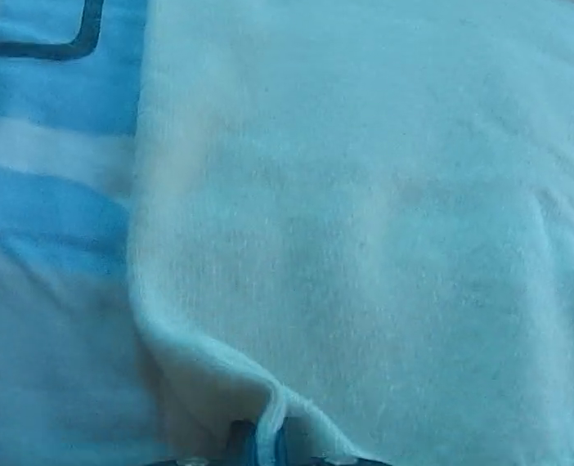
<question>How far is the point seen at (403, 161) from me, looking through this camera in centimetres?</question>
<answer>23.8 centimeters.</answer>
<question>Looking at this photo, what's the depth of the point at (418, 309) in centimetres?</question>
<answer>19.5 centimeters.</answer>
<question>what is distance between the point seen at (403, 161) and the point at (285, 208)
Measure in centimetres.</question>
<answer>6.0 centimeters.</answer>
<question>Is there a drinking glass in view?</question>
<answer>No, there isn't.</answer>
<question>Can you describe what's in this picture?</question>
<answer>A pale, soft-looking piece of fabric, tinted bluish-green in this light, lies over a blue and lighter patterned cloth, with part of a dark gripper at the bottom edge.</answer>
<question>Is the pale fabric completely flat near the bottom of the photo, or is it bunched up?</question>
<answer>It is bunched up into a raised fold there.</answer>
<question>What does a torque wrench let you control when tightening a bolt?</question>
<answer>How much turning force is applied.</answer>
